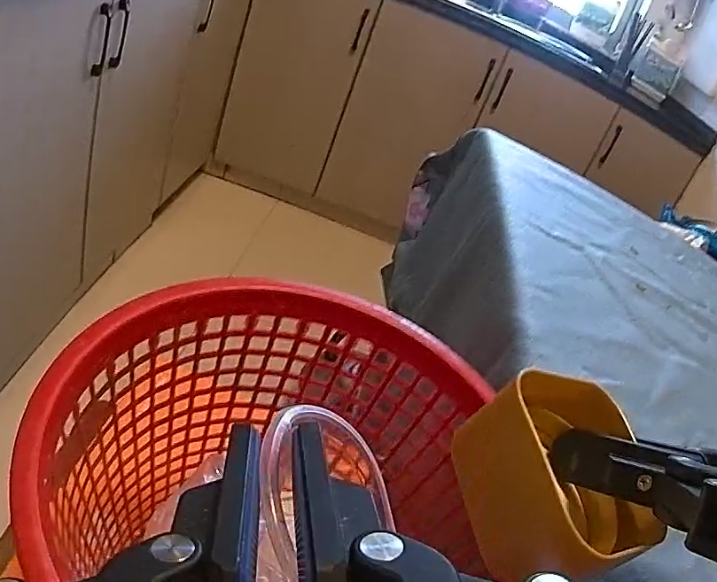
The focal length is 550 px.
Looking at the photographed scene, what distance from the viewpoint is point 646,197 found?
1.51 meters

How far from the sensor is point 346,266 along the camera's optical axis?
1.60 metres

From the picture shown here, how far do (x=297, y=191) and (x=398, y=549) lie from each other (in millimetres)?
1691

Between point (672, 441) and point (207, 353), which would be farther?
point (672, 441)

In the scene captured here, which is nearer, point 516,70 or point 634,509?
point 634,509

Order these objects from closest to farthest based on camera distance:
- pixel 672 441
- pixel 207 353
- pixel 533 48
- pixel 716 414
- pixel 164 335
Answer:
1. pixel 164 335
2. pixel 207 353
3. pixel 672 441
4. pixel 716 414
5. pixel 533 48

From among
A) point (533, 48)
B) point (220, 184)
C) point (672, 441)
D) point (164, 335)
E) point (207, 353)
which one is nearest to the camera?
point (164, 335)

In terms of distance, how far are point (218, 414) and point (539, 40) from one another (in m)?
1.49

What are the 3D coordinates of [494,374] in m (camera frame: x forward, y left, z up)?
(0.311, -0.081, -0.048)

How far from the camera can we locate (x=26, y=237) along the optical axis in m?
0.77

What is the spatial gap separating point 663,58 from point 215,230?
166.1 centimetres

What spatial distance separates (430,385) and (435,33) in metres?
1.36

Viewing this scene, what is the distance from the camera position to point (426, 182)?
739 mm

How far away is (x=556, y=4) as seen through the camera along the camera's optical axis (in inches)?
69.06

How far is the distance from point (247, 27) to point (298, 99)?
26.4 cm

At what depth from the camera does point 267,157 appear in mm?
1664

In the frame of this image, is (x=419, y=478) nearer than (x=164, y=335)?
No

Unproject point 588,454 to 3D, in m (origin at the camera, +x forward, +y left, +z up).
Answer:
(0.167, -0.080, -0.054)

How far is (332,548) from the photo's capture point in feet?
0.27

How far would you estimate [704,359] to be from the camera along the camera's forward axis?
1.330 feet

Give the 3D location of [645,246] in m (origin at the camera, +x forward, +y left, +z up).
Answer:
(0.555, -0.328, 0.050)

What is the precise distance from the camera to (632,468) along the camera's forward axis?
0.488 feet

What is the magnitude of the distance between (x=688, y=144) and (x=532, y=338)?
1506mm
